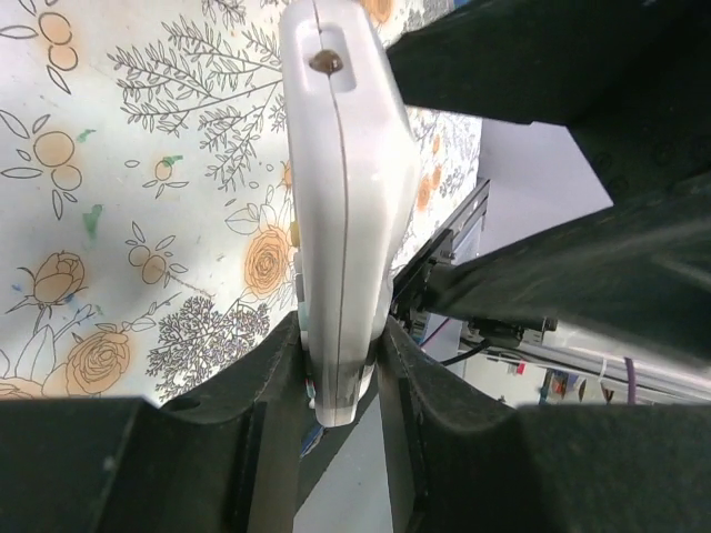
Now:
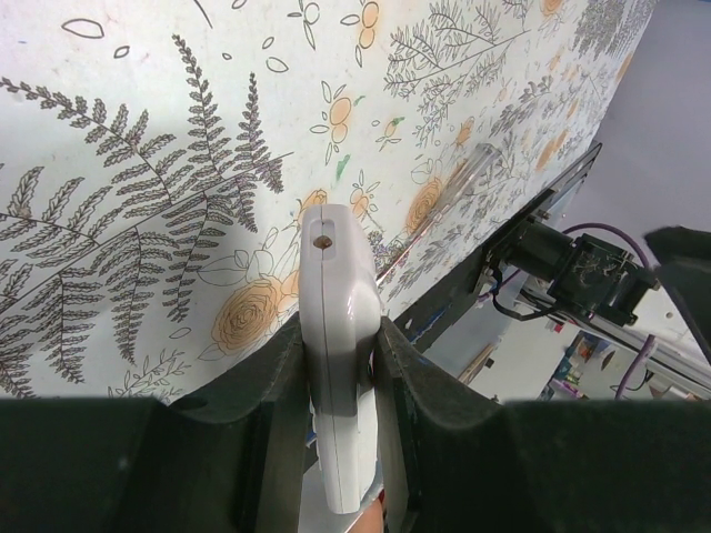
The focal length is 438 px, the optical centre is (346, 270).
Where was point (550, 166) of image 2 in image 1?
[435, 204]
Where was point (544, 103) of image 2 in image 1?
hidden
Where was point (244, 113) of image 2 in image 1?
out of view
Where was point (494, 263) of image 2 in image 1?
[405, 314]
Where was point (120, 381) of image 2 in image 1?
out of view
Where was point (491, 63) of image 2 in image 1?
hidden
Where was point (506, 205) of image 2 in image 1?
[394, 250]
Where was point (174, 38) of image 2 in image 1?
out of view
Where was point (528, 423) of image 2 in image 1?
on the gripper
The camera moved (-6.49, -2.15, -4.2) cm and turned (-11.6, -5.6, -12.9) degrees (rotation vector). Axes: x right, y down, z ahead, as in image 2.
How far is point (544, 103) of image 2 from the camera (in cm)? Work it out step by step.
In image 1: hidden, so can't triangulate
Depth by eye ≈ 38.1 cm
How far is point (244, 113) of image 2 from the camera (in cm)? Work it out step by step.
In image 1: out of view, so can't triangulate
Depth by eye ≈ 14.3 cm
